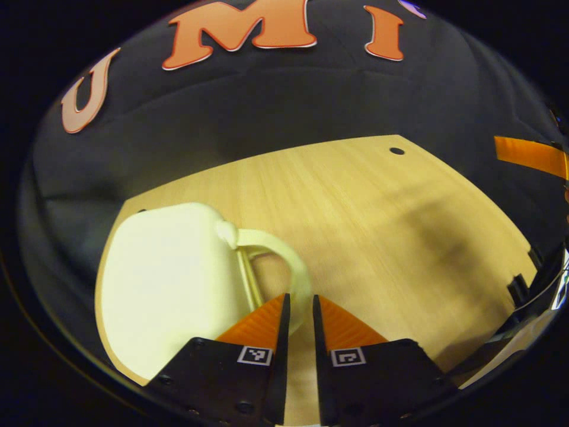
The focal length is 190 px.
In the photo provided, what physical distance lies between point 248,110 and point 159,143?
0.926 feet

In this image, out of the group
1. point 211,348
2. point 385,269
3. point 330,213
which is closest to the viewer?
point 211,348

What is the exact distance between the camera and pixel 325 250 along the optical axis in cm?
33.1

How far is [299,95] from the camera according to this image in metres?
0.445

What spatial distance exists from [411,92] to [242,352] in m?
0.728

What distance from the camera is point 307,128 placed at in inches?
21.81

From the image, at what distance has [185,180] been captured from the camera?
0.588m

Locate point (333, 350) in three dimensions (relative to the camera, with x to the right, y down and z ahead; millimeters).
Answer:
(21, 73, 65)

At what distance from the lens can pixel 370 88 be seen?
0.398 meters

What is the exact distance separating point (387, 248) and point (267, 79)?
53.5 cm

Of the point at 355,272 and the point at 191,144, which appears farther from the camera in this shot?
the point at 191,144

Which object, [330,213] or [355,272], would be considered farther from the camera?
[330,213]

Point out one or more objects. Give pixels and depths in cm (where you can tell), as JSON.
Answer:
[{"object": "small cream hard-shell suitcase", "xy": [173, 279]}, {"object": "wooden table", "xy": [374, 225], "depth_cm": 34.6}, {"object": "orange strip", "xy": [534, 155]}]

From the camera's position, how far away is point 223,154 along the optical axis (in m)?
0.556

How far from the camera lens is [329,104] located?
1.597 ft

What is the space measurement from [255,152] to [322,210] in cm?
33.8

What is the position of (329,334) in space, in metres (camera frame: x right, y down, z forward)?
(0.023, 0.078, 0.085)

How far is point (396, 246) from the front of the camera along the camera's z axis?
0.303 m
